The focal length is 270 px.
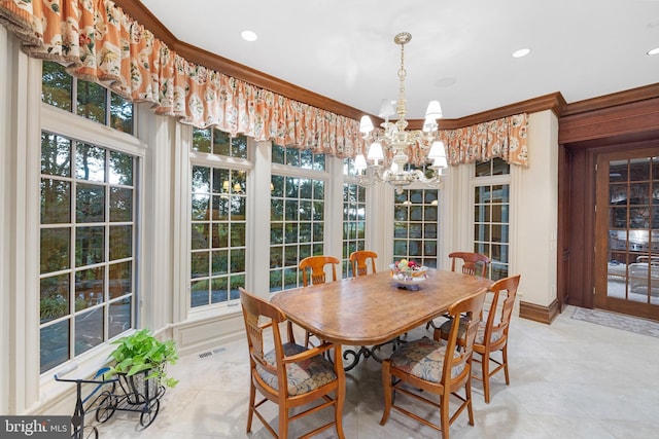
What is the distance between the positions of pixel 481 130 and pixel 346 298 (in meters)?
3.40

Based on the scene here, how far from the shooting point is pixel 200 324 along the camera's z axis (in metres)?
2.72

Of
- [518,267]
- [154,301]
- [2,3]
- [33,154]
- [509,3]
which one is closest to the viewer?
[2,3]

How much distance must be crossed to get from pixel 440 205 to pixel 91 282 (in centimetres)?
446

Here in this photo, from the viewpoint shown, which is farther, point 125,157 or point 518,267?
point 518,267

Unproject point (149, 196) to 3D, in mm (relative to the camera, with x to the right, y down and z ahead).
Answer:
(-1570, -198, 2354)

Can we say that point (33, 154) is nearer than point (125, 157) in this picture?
Yes

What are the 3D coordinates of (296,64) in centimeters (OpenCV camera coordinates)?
(-34, -159, 275)

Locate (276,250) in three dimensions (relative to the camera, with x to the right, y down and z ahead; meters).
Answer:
(-0.67, 0.39, 3.40)

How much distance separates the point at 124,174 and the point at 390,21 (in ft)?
8.08

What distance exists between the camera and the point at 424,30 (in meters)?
2.18

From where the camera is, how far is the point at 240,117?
9.16 feet

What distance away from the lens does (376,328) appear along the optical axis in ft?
5.12

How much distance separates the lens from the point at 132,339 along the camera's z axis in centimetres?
188

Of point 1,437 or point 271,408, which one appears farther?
point 271,408

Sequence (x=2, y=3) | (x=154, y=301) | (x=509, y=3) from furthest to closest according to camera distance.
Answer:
(x=154, y=301), (x=509, y=3), (x=2, y=3)

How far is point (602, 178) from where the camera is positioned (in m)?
3.94

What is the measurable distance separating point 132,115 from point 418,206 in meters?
4.00

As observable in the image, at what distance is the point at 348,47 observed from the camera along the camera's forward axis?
2436mm

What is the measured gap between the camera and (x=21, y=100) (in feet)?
4.53

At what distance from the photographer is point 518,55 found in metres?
2.52

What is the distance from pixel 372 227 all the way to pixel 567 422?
2937mm

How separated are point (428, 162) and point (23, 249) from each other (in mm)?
4727
